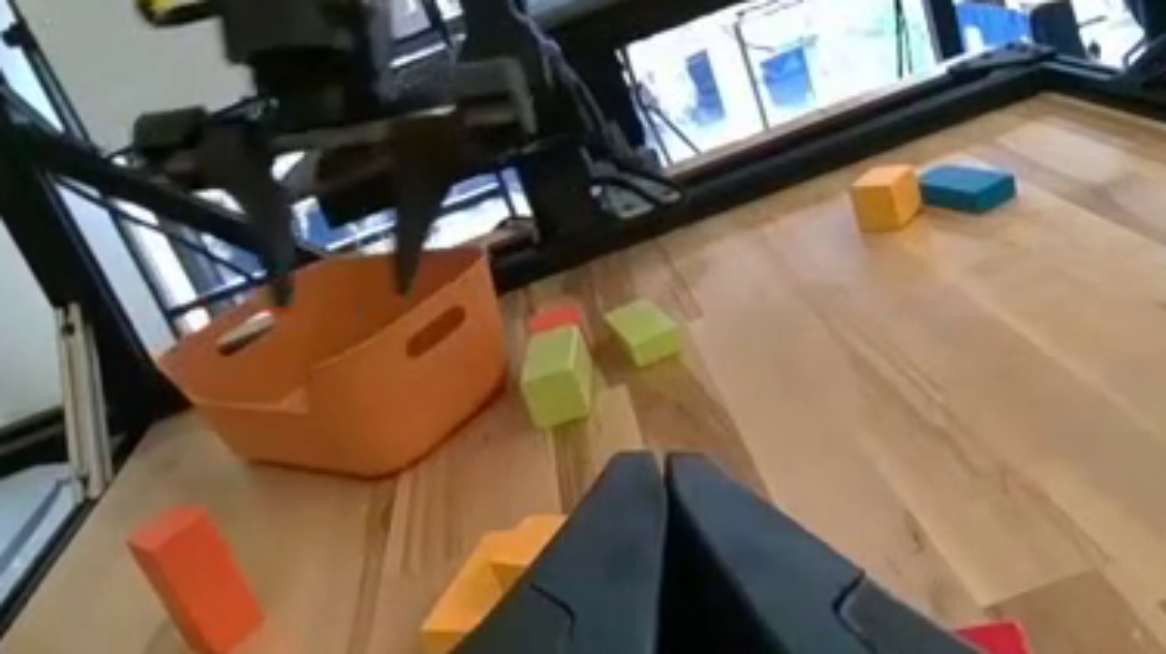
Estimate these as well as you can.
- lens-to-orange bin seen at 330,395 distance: 0.53 m
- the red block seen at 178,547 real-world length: 0.07 m
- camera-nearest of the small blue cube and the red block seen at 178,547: the red block
